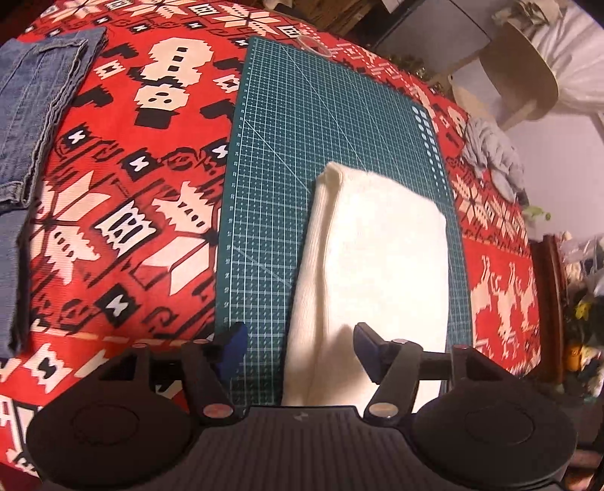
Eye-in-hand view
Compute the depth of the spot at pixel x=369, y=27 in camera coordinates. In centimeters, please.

118.1 cm

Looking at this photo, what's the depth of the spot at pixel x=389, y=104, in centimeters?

33.9 cm

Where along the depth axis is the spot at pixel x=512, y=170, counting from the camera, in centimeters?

43.3 cm

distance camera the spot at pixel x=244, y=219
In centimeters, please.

20.6 cm

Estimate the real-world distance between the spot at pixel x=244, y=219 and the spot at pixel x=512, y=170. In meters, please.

0.548 m

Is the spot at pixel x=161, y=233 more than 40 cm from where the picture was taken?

no

